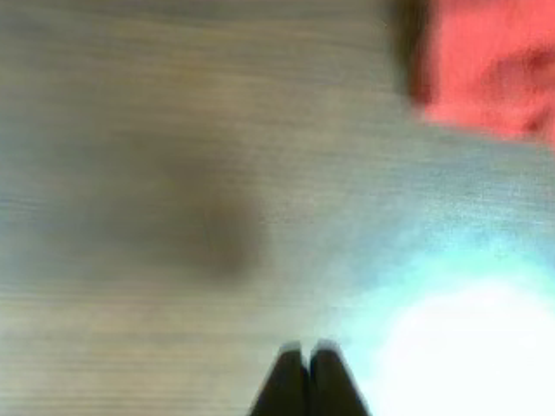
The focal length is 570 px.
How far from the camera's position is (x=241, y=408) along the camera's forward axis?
0.12 metres

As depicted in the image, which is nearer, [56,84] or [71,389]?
[56,84]

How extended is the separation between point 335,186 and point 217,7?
0.04 m

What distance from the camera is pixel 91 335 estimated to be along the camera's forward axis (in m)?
0.11

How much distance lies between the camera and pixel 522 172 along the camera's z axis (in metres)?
0.11

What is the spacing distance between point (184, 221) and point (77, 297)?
0.081 feet

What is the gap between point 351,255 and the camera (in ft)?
0.36

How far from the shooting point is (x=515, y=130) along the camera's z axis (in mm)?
103

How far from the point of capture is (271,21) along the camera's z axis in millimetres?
94

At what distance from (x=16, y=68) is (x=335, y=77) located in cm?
5.3

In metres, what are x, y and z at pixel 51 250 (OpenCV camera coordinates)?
(-0.040, 0.007, 0.104)

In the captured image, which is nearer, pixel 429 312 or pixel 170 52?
pixel 170 52

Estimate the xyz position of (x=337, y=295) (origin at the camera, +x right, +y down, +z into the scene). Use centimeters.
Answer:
(1.2, 1.8, 11.4)

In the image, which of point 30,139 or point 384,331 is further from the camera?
point 384,331

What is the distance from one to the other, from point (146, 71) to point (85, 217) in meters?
0.03

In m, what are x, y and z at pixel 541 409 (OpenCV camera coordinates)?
(0.062, 0.048, 0.131)

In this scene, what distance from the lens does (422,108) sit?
0.10 metres

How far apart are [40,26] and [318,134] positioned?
0.05 metres

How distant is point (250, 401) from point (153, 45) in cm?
7.4

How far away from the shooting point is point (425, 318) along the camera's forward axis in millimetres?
118

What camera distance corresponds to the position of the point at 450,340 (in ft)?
0.40
